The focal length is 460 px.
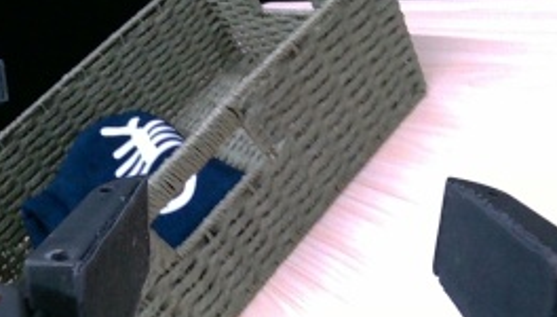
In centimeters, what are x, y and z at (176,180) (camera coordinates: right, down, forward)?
(-5.7, 1.2, 25.2)

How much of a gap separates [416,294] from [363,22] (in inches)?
7.12

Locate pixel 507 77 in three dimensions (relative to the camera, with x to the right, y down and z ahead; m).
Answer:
(0.171, -0.061, 0.356)

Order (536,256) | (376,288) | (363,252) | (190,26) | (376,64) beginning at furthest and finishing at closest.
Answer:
(190,26) → (376,64) → (363,252) → (376,288) → (536,256)

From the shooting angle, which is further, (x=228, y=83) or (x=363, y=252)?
(x=228, y=83)

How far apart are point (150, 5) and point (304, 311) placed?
13.85 inches

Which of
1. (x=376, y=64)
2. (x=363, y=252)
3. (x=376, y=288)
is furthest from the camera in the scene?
(x=376, y=64)

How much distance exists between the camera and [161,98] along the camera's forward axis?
0.506 meters

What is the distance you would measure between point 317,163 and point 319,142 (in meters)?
0.015

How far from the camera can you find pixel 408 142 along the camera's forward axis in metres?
0.353

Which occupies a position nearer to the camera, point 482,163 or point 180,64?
point 482,163

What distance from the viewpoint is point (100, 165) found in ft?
1.372

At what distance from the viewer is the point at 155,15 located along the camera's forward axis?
0.481 meters

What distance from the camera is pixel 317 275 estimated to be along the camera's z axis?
0.999 ft

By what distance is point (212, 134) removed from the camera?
261 mm

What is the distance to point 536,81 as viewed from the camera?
0.341m

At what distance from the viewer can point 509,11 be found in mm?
409

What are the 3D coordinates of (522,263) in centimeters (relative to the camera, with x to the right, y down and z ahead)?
(3.8, 1.6, 7.4)

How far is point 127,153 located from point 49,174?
9.7cm

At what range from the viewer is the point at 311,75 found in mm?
301

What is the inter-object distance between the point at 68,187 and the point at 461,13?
0.397 m

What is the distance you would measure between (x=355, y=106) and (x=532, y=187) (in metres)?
0.121

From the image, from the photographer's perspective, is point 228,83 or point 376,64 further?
point 228,83
